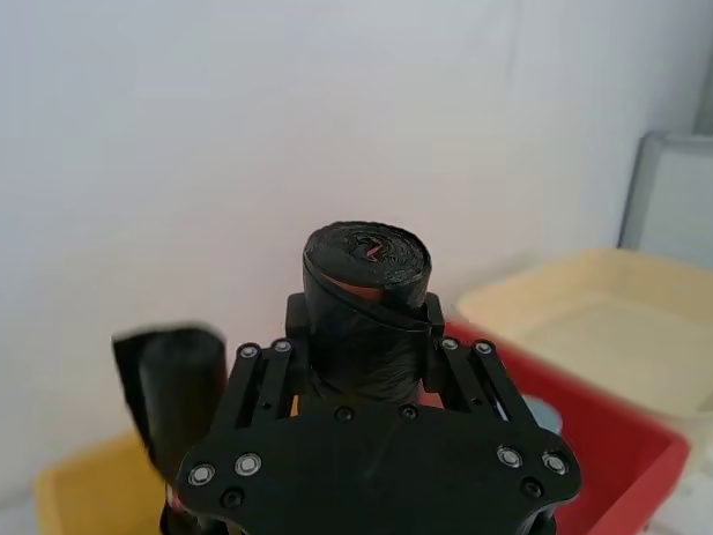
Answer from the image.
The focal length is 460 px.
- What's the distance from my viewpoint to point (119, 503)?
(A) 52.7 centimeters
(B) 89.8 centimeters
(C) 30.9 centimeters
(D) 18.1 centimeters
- (C) 30.9 centimeters
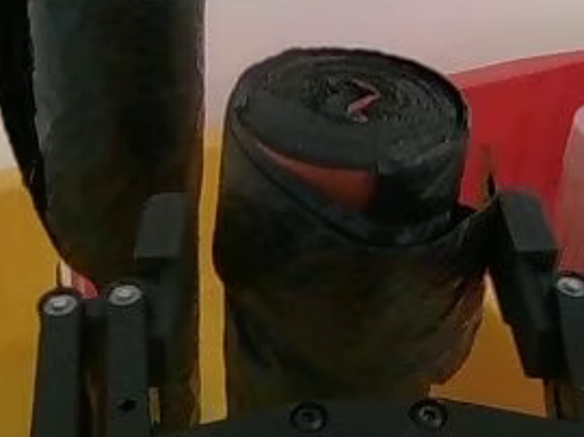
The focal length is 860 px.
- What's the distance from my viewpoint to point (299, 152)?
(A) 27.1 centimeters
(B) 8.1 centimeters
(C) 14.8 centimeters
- (C) 14.8 centimeters
